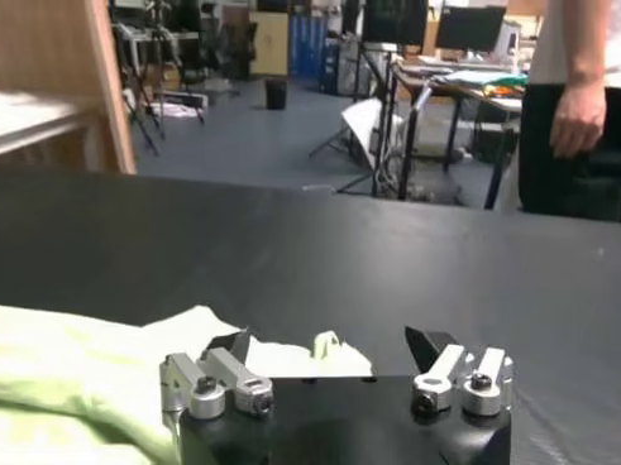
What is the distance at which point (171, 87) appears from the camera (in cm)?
507.3

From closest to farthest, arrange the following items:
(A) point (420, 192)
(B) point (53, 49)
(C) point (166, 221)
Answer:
1. (C) point (166, 221)
2. (B) point (53, 49)
3. (A) point (420, 192)

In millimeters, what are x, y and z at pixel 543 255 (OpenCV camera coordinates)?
(255, 26, 454)

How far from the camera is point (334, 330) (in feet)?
1.101

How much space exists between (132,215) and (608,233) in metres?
0.586

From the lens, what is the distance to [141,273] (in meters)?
0.397

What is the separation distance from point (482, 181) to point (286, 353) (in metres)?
3.089

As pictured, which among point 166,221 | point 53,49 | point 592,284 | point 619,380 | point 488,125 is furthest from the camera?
point 488,125

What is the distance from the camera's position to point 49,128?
1.015 metres

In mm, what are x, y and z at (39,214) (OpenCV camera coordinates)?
(-327, -22, 499)

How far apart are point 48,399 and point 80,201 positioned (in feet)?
1.175

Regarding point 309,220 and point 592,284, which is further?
point 309,220

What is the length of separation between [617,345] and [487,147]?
3668 millimetres

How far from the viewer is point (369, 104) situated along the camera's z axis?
10.920ft

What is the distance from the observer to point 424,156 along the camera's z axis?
11.352ft

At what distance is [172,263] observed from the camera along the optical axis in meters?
0.415

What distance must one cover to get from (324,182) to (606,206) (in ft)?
7.227

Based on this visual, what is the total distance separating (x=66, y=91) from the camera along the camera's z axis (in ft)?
4.661

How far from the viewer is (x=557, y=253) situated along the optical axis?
1.510 ft

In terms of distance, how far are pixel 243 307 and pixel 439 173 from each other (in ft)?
9.973

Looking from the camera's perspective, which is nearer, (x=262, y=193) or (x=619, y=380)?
(x=619, y=380)

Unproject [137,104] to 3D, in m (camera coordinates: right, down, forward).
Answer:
(-1.641, -1.213, 3.943)

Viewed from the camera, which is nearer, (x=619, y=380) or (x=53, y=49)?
(x=619, y=380)
